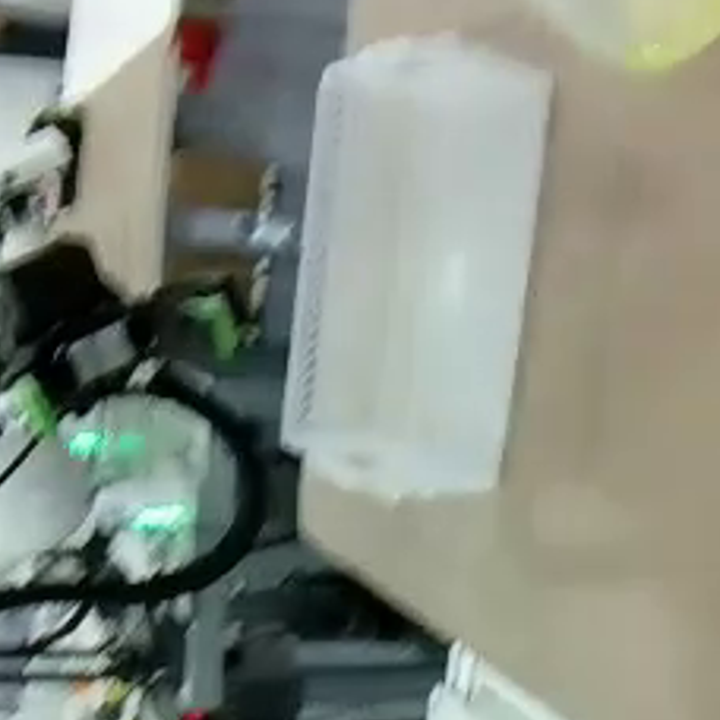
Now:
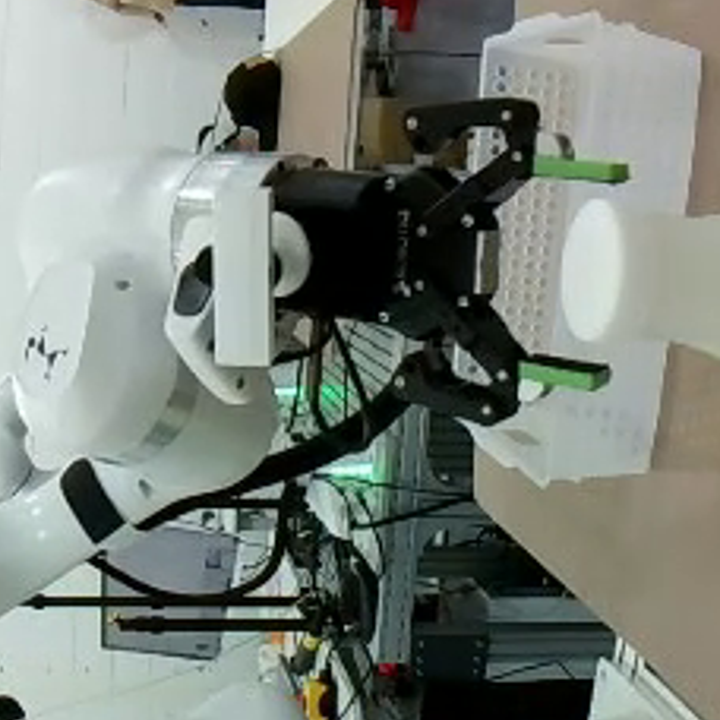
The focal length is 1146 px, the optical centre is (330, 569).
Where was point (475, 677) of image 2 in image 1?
out of view
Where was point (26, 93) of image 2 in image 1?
out of view
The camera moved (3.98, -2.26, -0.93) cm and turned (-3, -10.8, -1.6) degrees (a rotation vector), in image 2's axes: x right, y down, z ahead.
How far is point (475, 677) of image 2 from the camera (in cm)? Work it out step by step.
In image 1: out of view, so can't triangulate
Depth ≈ 216.3 cm
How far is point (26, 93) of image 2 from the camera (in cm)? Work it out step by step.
In image 1: out of view, so can't triangulate
Depth ≈ 390.8 cm
